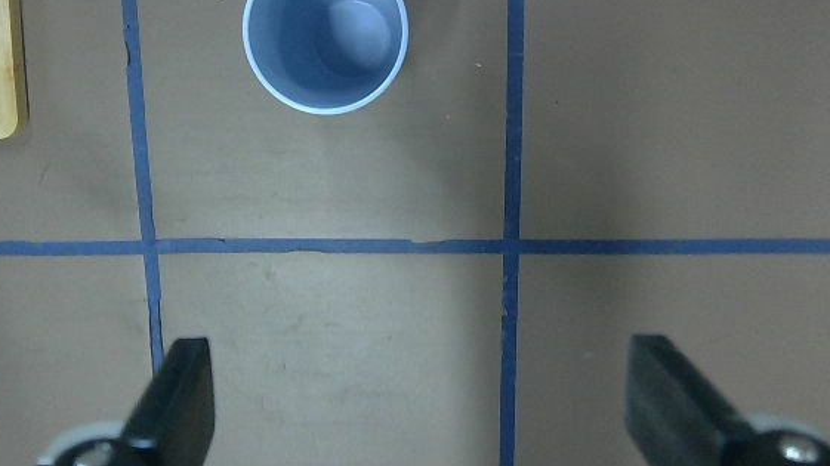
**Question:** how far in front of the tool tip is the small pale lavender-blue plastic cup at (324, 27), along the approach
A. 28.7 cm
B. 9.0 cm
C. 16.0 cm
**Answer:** A.

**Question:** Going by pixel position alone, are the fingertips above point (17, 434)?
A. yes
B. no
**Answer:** A.

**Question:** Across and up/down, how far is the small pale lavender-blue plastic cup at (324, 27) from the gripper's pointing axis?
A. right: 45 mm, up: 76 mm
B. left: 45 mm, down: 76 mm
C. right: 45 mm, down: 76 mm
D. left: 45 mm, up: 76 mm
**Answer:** D.

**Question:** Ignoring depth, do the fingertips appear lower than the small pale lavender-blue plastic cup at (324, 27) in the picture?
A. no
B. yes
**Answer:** B.

